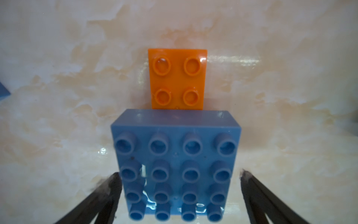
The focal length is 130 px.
Question: What move do the gripper fingers need, in their own frame, to reach the orange brick at 177,79?
a) left by 1 mm, down by 69 mm and forward by 13 mm
b) left by 1 mm, up by 69 mm and forward by 13 mm
Answer: b) left by 1 mm, up by 69 mm and forward by 13 mm

